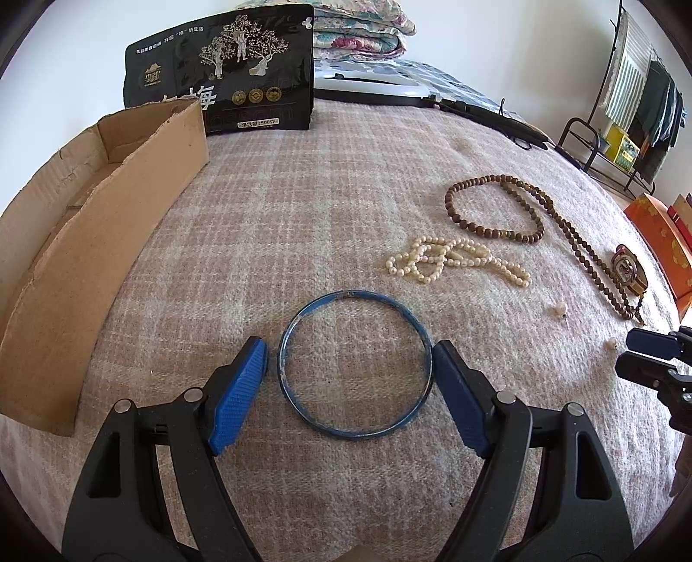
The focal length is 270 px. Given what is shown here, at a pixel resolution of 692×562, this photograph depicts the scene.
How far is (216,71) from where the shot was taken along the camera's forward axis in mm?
196

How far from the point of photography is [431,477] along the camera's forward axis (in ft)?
0.26

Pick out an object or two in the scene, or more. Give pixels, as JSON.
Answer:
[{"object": "cardboard box", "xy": [86, 224]}, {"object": "blue bangle", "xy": [354, 364]}]

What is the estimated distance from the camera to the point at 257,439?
3.39 inches

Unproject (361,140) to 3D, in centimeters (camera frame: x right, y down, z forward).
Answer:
(1.4, -13.1, 24.3)

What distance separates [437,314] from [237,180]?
0.557 ft

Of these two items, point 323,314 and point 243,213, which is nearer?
point 323,314

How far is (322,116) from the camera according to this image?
0.28m

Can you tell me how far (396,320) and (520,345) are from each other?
0.07 metres

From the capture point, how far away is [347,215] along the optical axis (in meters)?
0.17

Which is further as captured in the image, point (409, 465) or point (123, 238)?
point (123, 238)

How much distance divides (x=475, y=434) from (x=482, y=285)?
96 millimetres

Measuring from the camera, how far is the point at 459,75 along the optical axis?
3.862ft

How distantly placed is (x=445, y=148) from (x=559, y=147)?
36.2 centimetres

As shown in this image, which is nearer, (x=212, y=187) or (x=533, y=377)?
(x=533, y=377)

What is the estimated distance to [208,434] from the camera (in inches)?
2.24

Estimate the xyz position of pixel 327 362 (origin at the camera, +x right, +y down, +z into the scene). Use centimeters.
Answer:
(-0.8, 3.8, 10.9)

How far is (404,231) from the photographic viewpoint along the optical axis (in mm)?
163
